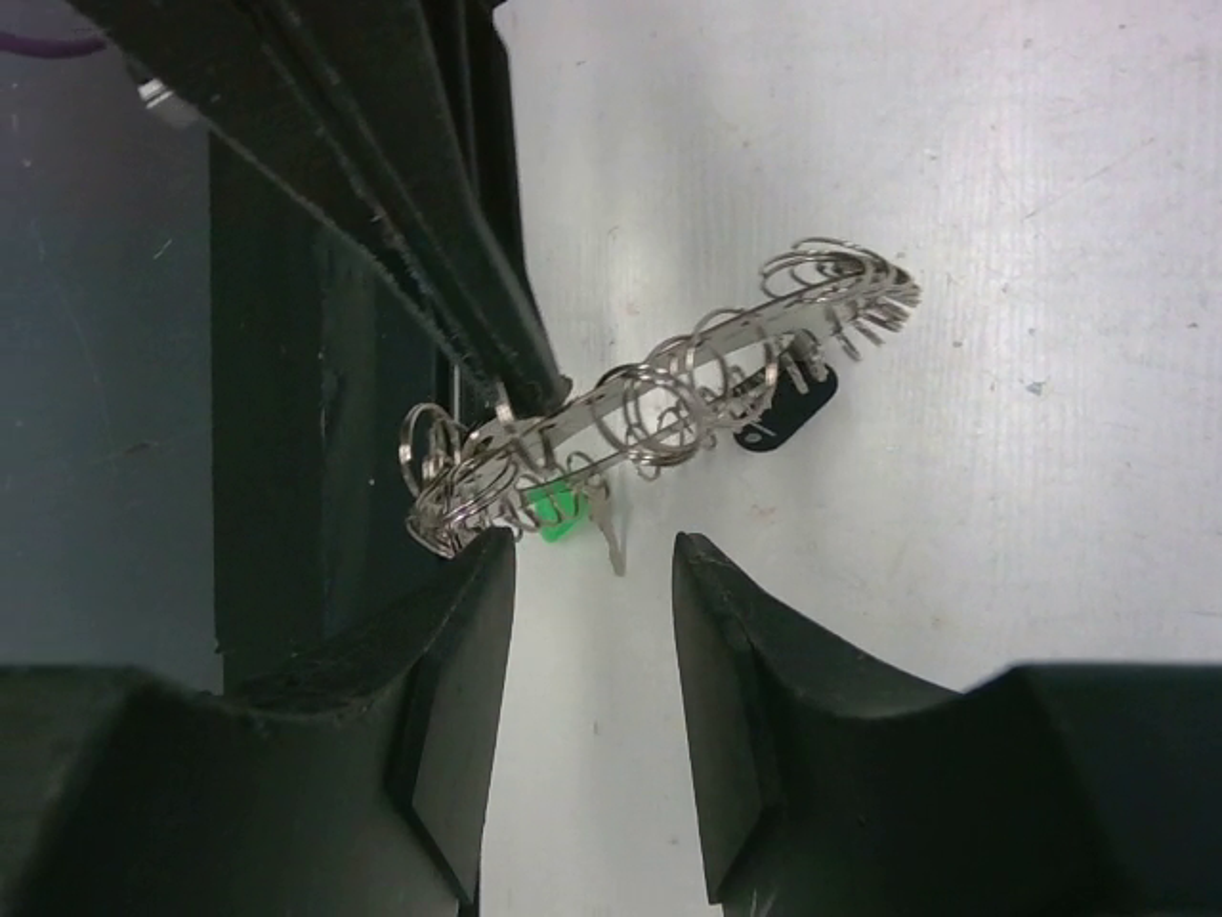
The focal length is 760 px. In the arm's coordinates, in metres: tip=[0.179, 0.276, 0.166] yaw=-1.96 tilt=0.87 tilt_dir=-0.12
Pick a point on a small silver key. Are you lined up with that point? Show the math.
Small silver key: pixel (600, 495)
Going straight down, the gripper lands at: (723, 486)
Gap right in the image ≈ -0.052 m
Gap up in the image ≈ -0.005 m
Image right, in the arm's axes = (cos(yaw), sin(yaw)) = (cos(-1.96), sin(-1.96)) = (-0.379, -0.925)
Image up, in the arm's axes = (-sin(yaw), cos(yaw)) = (0.925, -0.379)
Move = gap right × image right + gap up × image up = -0.052 × (-0.379, -0.925) + (-0.005) × (0.925, -0.379) = (0.015, 0.050) m
Goal = tip + move = (0.179, 0.276) + (0.015, 0.050) = (0.194, 0.326) m
Distance to move = √(0.015² + 0.050²) = 0.052 m
Lined up (within 0.02 m)? 0.052 ≥ 0.02, so no
